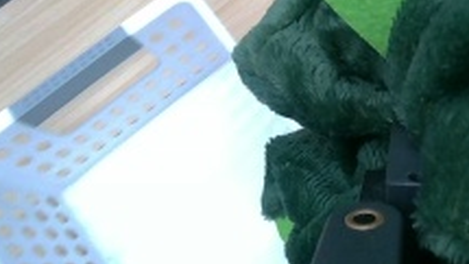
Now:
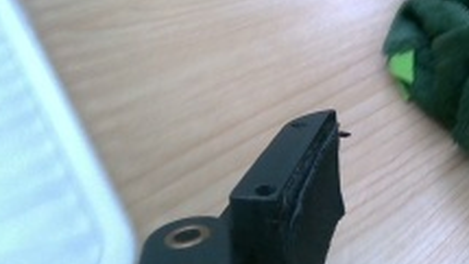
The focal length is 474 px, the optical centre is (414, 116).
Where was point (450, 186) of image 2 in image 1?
out of view
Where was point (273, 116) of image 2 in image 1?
hidden
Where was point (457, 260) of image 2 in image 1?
out of view
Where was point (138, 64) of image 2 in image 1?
hidden
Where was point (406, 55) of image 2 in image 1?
out of view
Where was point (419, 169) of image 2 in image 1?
out of view
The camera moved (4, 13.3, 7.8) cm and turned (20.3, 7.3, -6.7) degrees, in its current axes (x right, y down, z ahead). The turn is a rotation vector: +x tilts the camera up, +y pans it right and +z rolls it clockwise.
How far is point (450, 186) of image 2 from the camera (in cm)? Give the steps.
Match in image 1: out of view, so can't triangulate
Depth ≈ 19.7 cm
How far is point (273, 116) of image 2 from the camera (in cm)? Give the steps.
Match in image 1: hidden, so can't triangulate
Depth ≈ 21.2 cm
